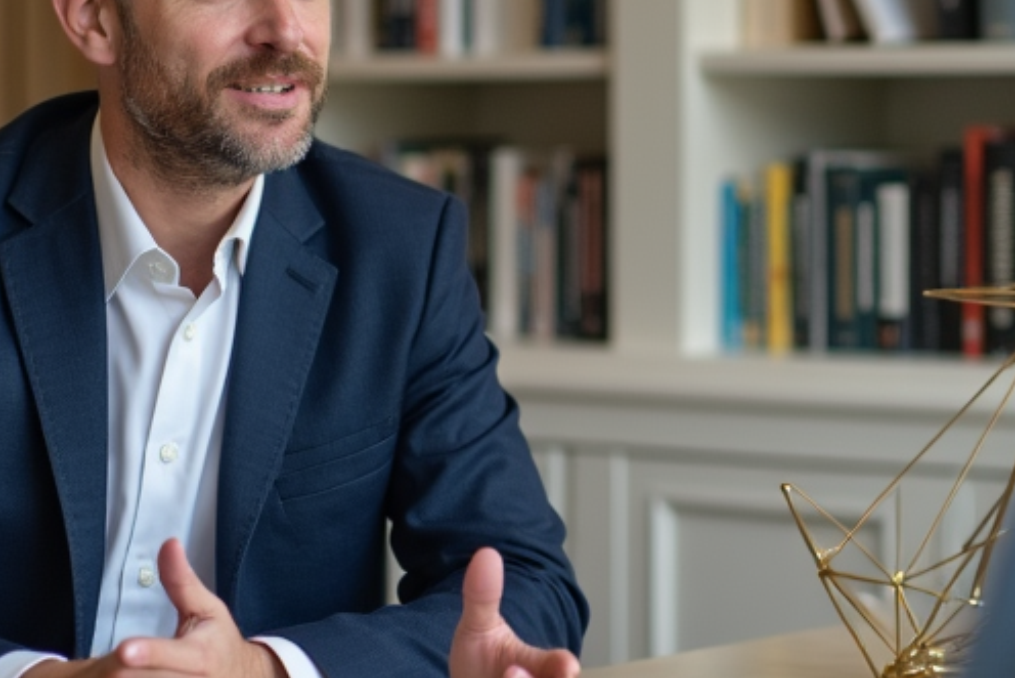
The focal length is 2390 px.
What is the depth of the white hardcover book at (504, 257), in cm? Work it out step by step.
Opposite edges: (507, 146), (501, 343)
Actual size ≈ 30.6 cm
Size in pixels = √((507 − 501)² + (343 − 146)²) = 197 px
Distance from the camera = focal length × actual size / size in pixels = 2390 × 30.6 / 197 = 371.2 cm
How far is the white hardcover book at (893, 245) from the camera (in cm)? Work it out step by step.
Opposite edges: (893, 180), (893, 325)
Actual size ≈ 20.3 cm
Size in pixels = 325 − 180 = 145 px
Distance from the camera = focal length × actual size / size in pixels = 2390 × 20.3 / 145 = 334.6 cm
